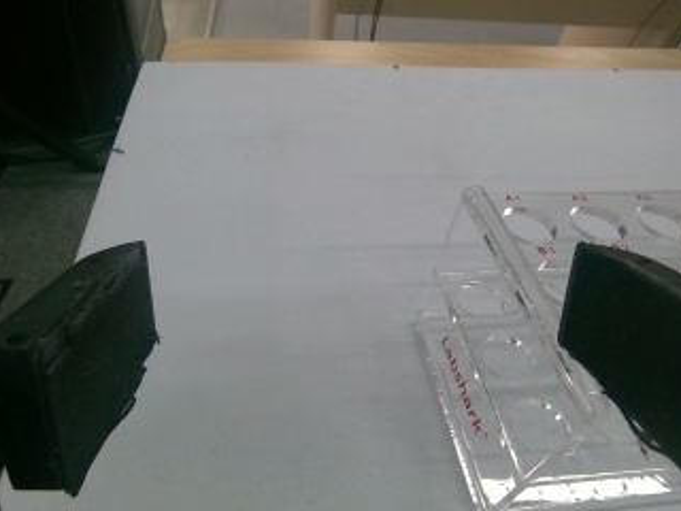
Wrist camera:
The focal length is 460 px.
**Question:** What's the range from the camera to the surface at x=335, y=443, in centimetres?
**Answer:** Maybe 16.2 cm.

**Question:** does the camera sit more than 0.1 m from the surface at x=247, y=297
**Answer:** yep

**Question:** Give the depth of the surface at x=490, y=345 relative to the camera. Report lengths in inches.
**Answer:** 7.7 in or so.

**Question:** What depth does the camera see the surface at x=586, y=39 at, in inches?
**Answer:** That's 74.8 in.

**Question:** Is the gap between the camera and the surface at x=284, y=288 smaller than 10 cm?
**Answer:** nope

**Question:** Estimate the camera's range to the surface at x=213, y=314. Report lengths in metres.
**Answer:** About 0.194 m from the camera.

